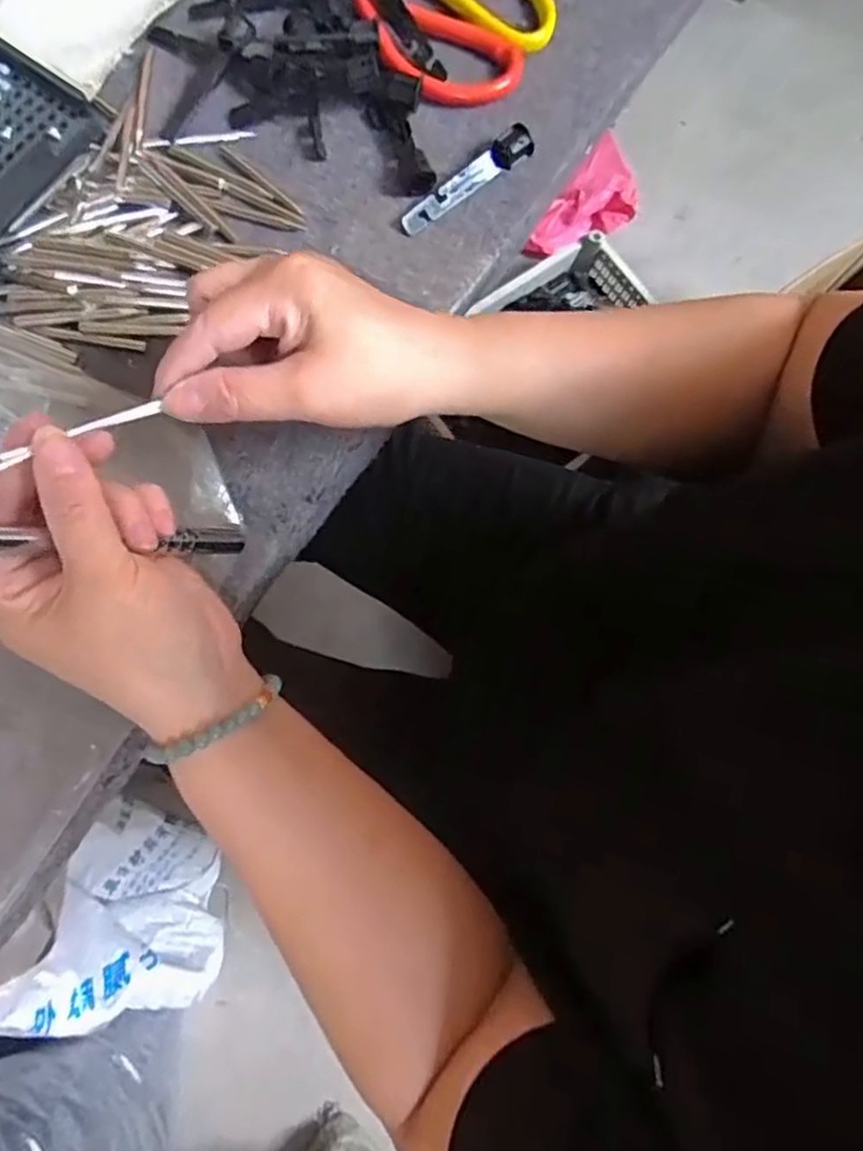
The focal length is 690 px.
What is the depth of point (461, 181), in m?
0.36
